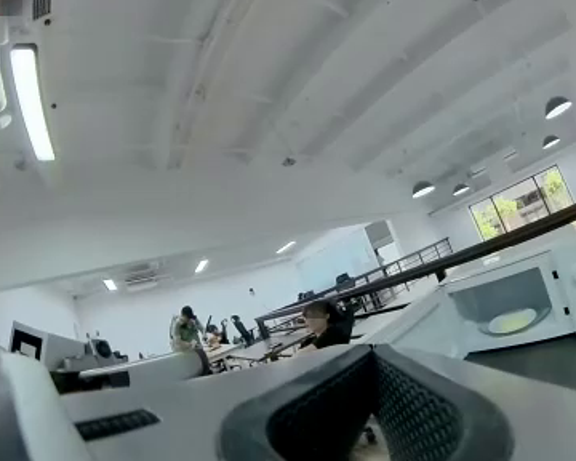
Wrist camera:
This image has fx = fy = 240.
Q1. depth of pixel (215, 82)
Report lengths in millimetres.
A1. 2556 mm, roughly.

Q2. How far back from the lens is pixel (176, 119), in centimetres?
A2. Approximately 296 cm.

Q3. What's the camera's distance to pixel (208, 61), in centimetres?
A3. The depth is 230 cm.

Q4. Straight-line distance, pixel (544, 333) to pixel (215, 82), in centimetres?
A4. Straight line: 327 cm.

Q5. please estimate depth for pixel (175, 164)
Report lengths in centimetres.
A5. I'd say 378 cm.

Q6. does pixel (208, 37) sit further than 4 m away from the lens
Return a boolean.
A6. false

